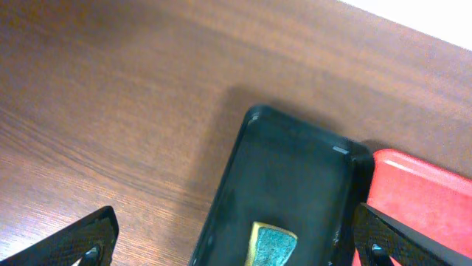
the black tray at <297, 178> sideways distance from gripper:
88 mm right
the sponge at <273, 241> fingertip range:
226 mm
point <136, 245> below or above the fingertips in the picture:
below
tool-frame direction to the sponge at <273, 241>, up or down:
down
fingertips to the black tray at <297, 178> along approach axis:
209 mm
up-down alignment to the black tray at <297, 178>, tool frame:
137 mm down
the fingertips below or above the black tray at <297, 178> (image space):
below
